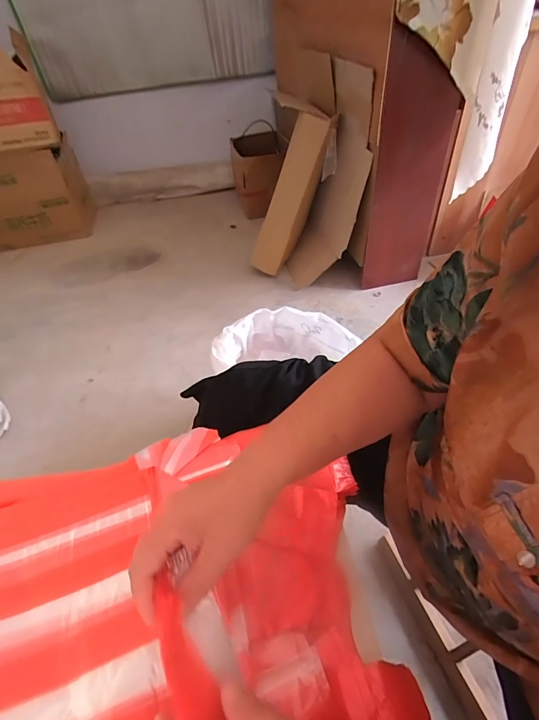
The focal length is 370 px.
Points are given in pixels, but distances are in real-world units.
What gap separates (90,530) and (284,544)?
216 millimetres

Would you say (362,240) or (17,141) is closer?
(362,240)

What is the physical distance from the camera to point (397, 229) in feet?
4.303

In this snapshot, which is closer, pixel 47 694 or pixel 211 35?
pixel 47 694

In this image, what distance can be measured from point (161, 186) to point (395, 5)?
4.781ft

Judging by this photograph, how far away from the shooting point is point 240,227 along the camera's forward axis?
1.854m

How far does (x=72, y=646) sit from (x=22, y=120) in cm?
176.5

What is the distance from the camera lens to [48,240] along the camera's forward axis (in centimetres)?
184.4

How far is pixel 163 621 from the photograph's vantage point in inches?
10.32

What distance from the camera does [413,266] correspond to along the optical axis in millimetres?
1412

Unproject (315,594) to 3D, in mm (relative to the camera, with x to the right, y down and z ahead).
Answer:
(48, 240, 383)

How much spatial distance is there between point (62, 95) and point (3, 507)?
2167mm

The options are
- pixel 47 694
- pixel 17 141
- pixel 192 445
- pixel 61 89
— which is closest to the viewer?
pixel 47 694

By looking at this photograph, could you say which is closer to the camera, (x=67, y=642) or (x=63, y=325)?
(x=67, y=642)

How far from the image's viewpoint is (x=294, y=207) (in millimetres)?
1269

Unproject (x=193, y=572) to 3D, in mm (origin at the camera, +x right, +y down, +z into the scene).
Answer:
(-57, 159, 281)

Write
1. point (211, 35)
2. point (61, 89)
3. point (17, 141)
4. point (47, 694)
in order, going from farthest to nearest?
1. point (61, 89)
2. point (17, 141)
3. point (211, 35)
4. point (47, 694)

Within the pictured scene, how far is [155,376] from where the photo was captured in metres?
1.201

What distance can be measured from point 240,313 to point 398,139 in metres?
0.751

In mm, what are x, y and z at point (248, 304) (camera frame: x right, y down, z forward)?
(-80, -211, 1425)

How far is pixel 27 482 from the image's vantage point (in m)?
0.460

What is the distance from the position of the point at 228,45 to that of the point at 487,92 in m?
1.015

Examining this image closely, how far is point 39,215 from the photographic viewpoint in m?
1.723
